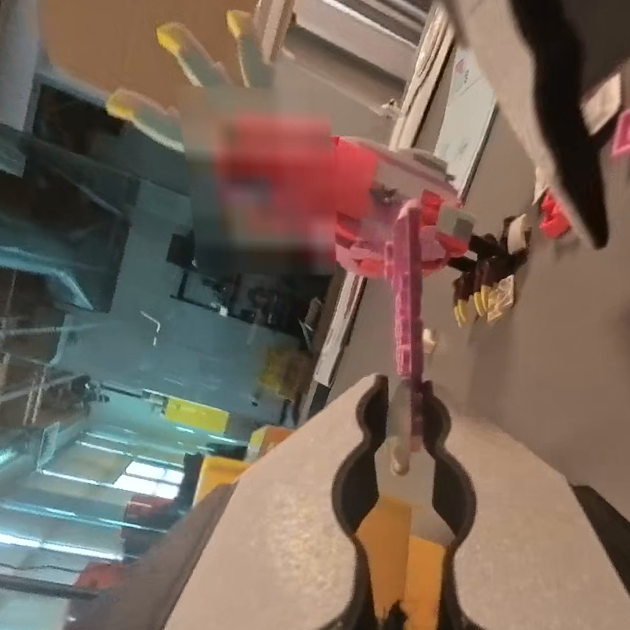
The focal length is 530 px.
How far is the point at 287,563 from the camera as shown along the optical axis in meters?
0.07

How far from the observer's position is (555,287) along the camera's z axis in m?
0.19

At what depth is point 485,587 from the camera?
2.58 inches

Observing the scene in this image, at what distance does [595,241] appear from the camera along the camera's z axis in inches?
5.74

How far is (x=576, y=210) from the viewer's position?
143mm

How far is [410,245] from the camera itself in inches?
5.04

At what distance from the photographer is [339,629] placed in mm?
62

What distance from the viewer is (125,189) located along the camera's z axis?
17.544 feet

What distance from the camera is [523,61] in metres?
0.14
